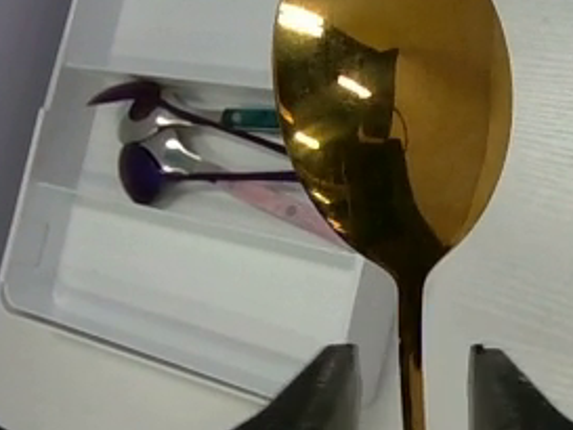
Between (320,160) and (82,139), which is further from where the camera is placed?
(82,139)

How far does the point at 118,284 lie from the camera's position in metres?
0.551

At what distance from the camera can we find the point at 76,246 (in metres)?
0.579

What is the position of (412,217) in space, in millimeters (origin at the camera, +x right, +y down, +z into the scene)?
(20, 0, 131)

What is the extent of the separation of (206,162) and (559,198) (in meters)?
0.219

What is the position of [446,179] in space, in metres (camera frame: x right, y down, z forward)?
(0.025, -0.006, 0.130)

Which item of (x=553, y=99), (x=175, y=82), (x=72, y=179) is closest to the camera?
(x=553, y=99)

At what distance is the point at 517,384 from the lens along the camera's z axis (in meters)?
0.115

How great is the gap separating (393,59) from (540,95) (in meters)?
0.296

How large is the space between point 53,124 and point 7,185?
0.108 meters

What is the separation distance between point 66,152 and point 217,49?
131 mm

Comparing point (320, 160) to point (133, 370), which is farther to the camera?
point (133, 370)

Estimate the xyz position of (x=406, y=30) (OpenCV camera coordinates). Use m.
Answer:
(0.019, -0.029, 0.128)

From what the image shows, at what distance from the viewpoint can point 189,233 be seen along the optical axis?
52.0 centimetres

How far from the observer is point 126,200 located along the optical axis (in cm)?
55.6

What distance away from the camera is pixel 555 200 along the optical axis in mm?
388

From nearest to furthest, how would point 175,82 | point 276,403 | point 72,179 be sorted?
point 276,403, point 175,82, point 72,179

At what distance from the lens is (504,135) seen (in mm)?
130

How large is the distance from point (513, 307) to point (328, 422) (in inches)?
12.04

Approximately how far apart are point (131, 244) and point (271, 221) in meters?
0.113

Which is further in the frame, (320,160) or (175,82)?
(175,82)

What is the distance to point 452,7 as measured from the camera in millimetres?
127

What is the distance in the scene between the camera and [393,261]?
0.133 meters
